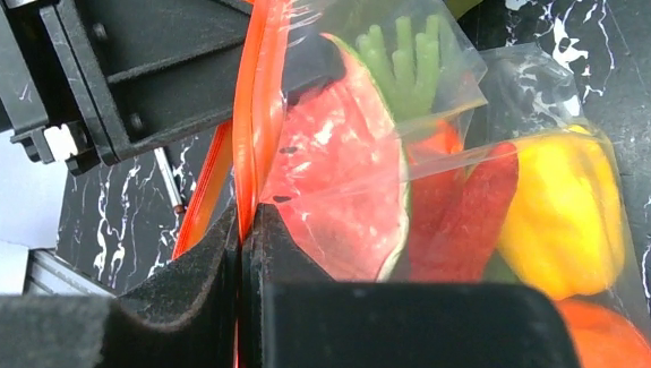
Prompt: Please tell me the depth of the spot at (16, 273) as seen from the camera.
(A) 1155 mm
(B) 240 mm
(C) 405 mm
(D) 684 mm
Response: D

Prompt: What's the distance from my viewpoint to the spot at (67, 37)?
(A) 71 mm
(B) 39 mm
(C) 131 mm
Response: C

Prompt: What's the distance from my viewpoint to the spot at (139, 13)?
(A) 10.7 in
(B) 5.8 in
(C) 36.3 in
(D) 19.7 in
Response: B

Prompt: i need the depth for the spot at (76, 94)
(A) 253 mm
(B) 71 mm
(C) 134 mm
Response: C

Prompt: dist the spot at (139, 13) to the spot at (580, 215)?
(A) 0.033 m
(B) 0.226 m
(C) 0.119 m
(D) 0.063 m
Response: B

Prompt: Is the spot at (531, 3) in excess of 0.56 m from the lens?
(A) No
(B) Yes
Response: A

